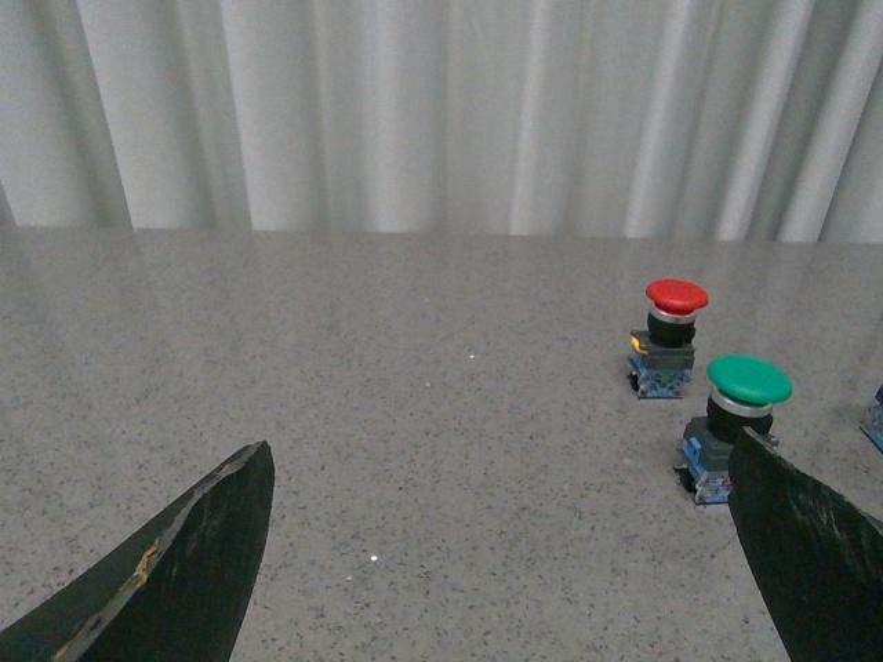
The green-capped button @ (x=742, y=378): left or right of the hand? right
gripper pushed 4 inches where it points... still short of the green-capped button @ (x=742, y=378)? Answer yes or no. yes
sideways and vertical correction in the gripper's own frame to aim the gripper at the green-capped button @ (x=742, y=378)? right: 5.6 inches / down: 3.4 inches
